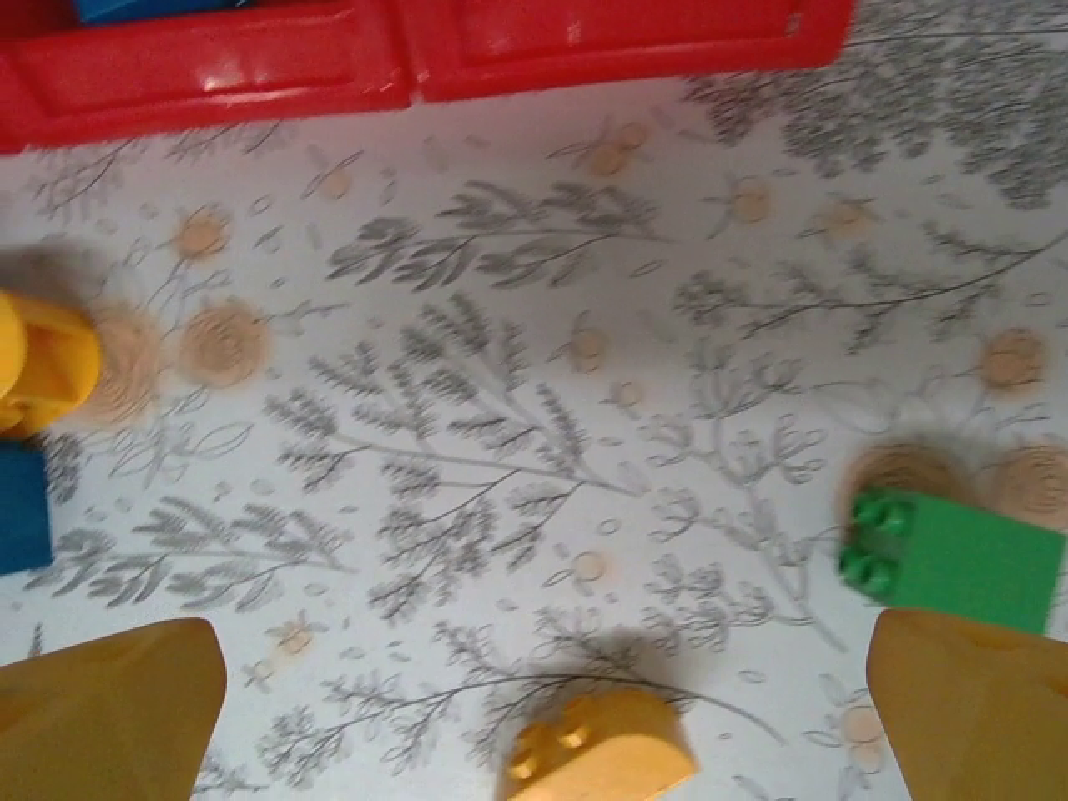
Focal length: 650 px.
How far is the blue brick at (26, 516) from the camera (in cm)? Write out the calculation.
Actual span ≈ 3.9 cm
Edge pixels: (26, 446), (26, 569)
Span in the image = 569 − 446 = 123 px
Distance from the camera = focal length × actual span ÷ span in the image = 650 × 3.9 ÷ 123 = 20.6 cm
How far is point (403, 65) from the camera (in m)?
0.178
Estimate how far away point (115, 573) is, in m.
0.211
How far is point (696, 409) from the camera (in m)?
0.203
